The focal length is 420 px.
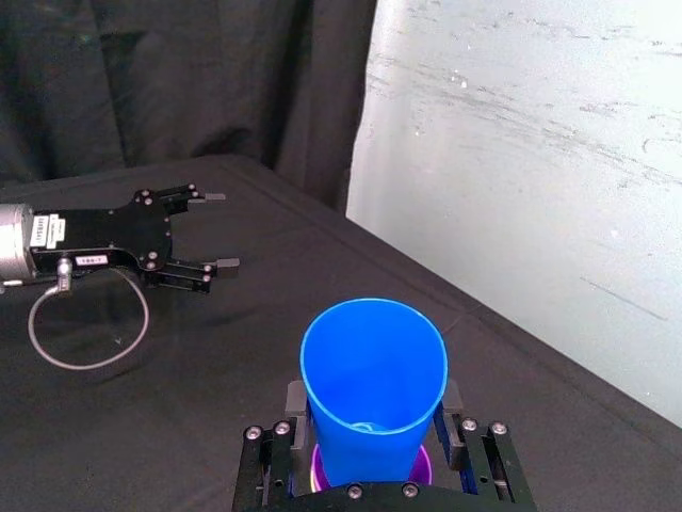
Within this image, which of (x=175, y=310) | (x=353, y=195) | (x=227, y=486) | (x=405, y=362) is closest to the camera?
(x=405, y=362)

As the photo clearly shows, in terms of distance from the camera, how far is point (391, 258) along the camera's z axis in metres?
0.570

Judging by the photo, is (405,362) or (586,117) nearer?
(405,362)

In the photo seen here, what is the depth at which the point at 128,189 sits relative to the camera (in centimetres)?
66.4

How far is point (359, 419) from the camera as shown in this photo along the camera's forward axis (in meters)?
0.218

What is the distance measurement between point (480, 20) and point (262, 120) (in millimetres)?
417

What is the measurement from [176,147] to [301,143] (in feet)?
0.825

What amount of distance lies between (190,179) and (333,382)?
0.616 meters

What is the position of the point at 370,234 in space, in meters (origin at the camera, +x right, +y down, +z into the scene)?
(0.037, -0.042, 0.619)

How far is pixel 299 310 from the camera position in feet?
1.519

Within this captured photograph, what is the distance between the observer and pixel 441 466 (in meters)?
0.325

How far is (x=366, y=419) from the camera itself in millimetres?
217

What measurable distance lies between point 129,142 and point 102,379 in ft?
1.716

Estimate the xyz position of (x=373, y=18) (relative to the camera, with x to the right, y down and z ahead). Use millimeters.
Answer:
(50, -431, 735)

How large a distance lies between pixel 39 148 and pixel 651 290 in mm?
945

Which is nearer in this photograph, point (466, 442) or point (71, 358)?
point (466, 442)

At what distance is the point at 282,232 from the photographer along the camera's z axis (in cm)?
60.0

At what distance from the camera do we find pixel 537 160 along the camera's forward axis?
66.7 cm

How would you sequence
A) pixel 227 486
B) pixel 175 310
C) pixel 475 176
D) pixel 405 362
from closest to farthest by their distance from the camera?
pixel 405 362 → pixel 227 486 → pixel 175 310 → pixel 475 176

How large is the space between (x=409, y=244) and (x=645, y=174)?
472 mm

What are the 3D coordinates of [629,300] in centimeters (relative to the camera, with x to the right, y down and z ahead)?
(42.1, 5.6, 61.7)

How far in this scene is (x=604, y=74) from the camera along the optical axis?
56.3 cm

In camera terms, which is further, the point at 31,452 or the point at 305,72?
the point at 305,72
